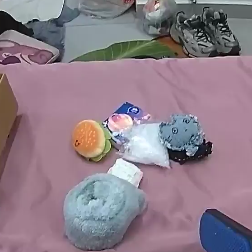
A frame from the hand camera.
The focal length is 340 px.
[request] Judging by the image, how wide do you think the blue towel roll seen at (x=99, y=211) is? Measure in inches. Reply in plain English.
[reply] The blue towel roll seen at (x=99, y=211) measures 3.2 inches across.
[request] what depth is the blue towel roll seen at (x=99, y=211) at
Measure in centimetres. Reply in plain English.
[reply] The camera is separated from the blue towel roll seen at (x=99, y=211) by 36.2 centimetres.
